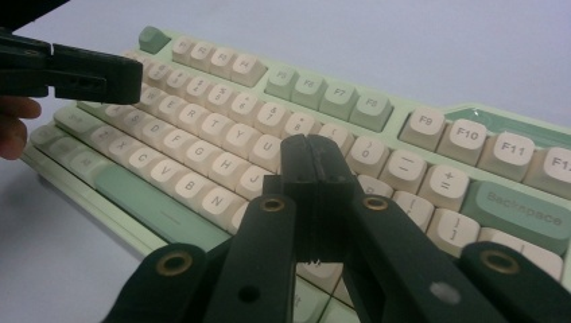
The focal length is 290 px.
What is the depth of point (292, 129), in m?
0.156
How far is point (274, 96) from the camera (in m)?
0.180
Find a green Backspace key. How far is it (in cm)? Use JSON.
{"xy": [521, 207], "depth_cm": 11.6}
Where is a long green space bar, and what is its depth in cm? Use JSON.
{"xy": [159, 205], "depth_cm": 14.7}
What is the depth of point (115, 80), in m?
0.151
